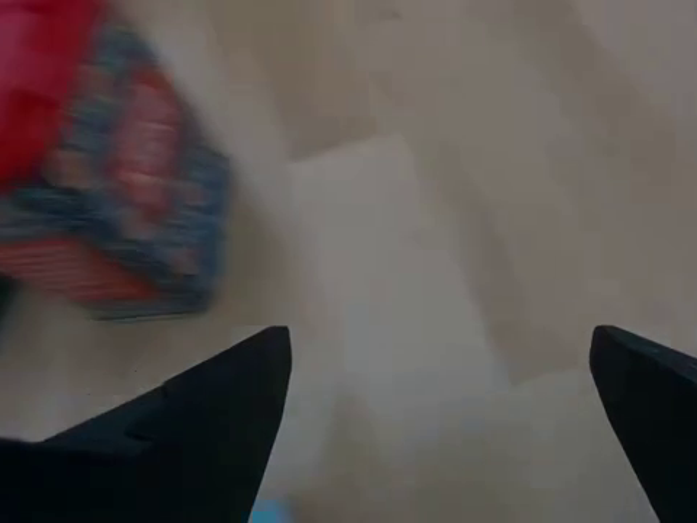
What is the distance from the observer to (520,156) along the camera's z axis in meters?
0.163

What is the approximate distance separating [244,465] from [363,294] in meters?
0.076

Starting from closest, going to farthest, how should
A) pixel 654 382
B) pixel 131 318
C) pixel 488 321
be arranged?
pixel 654 382 < pixel 488 321 < pixel 131 318

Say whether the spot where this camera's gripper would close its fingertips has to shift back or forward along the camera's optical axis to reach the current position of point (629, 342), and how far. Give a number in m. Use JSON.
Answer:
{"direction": "back", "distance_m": 0.019}

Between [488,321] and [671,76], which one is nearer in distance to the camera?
[488,321]

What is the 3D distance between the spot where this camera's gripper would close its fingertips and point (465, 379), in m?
0.034

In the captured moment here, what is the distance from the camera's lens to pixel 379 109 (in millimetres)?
184

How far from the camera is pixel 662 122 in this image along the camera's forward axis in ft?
0.520

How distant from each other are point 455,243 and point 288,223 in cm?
5.9

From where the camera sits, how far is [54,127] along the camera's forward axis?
0.098m

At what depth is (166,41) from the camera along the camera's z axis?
22.3cm

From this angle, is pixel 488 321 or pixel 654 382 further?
pixel 488 321

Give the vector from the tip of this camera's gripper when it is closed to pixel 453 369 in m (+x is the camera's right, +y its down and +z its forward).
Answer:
(0.009, 0.013, 0.030)

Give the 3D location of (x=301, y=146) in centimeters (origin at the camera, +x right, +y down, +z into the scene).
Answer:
(-1.7, -4.4, 18.3)

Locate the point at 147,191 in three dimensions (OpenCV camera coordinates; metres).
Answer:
(-0.050, -0.018, 0.125)

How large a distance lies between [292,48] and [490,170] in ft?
0.344

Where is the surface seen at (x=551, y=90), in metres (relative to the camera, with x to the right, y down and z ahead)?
(0.078, -0.065, 0.173)

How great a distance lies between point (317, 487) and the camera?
0.131 m

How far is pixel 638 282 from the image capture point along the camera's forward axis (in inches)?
5.38

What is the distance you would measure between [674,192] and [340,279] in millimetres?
116

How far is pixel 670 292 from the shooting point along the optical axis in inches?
5.26

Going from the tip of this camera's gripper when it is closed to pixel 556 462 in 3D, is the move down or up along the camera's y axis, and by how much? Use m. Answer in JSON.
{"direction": "down", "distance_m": 0.036}

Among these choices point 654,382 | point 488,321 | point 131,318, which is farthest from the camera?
point 131,318

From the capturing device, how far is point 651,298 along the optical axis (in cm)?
13.4

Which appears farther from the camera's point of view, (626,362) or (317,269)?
(317,269)

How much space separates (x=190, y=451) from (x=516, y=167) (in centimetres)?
13.7

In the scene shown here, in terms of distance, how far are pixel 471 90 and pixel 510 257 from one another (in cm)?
7.3
